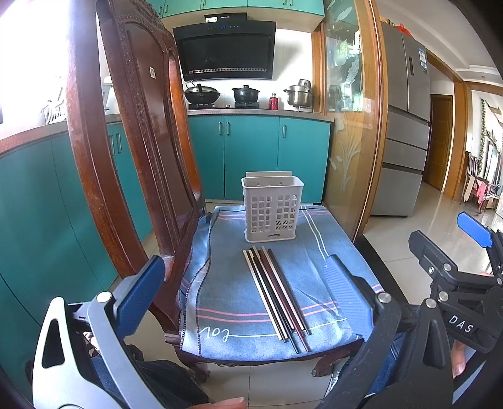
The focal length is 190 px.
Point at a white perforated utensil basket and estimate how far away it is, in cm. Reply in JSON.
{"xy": [271, 195], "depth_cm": 44.5}
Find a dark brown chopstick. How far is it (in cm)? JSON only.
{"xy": [287, 310], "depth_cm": 30.3}
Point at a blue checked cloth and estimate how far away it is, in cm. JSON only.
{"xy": [224, 318], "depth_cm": 28.6}
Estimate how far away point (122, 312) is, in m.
0.061
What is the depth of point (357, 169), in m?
1.025
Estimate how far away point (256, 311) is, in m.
0.303
